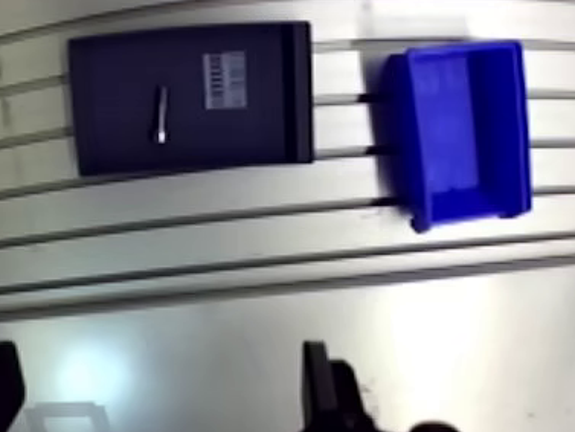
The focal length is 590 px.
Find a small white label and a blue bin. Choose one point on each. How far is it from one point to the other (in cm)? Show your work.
Small white label: pixel (223, 63), depth ≈ 48.6 cm
Blue bin: pixel (455, 83), depth ≈ 50.1 cm
Offset across the image ≈ 21.4 cm
Depth offset = 50.1 - 48.6 = 1.5 cm
Straight-line distance = √(offset across the image² + depth offset²) = √(21.4² + 1.5²) = 21.5 cm
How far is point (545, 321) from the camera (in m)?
0.588
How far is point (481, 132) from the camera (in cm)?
51.7
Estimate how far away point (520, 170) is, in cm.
46.8
